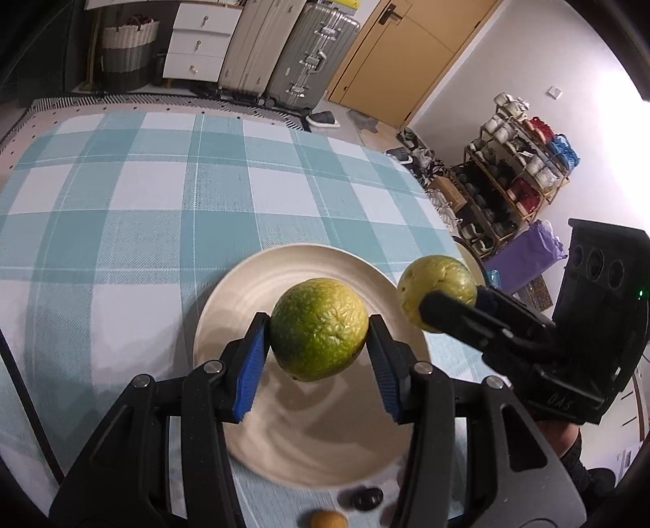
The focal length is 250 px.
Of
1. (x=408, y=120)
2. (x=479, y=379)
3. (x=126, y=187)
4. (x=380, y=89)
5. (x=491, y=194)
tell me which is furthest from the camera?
(x=408, y=120)

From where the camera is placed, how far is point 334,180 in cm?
37.8

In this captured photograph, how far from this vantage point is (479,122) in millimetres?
1749

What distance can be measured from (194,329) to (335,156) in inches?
14.46

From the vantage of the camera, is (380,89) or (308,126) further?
(380,89)

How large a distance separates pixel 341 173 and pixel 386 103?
7.801 ft

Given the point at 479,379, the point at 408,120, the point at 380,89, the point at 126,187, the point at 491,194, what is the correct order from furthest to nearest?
the point at 408,120
the point at 380,89
the point at 491,194
the point at 479,379
the point at 126,187

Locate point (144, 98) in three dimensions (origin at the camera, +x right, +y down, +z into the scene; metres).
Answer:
(-1.086, -0.975, 1.039)

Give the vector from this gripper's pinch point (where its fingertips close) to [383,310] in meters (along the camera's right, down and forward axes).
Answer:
(0.070, 0.025, 0.128)

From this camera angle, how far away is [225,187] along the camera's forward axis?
0.274 m

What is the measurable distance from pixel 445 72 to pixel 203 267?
9.543 feet

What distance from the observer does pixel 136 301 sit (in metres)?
0.164

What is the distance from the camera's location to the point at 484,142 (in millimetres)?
1508

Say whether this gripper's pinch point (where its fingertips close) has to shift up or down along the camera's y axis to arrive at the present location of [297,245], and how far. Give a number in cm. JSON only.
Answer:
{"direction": "up", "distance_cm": 4.4}

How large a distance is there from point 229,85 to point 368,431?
1.779m

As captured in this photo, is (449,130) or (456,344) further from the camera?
(449,130)

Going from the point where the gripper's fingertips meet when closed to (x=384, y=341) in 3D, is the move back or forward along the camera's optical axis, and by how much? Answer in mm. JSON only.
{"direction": "back", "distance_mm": 30}

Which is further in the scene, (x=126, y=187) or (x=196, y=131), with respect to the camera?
(x=196, y=131)

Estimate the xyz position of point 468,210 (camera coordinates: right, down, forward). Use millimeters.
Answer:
(1168, -346, 1685)

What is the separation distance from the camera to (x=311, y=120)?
159.6 centimetres

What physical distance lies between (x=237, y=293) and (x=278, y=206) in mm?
132

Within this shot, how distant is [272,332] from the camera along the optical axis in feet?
0.398

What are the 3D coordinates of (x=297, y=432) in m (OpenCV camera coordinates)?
(-0.017, 0.142, 0.163)

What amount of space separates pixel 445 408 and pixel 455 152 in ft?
8.538

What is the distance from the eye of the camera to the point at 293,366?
0.112 metres

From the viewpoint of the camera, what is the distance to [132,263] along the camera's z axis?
0.177m

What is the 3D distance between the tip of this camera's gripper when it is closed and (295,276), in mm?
108
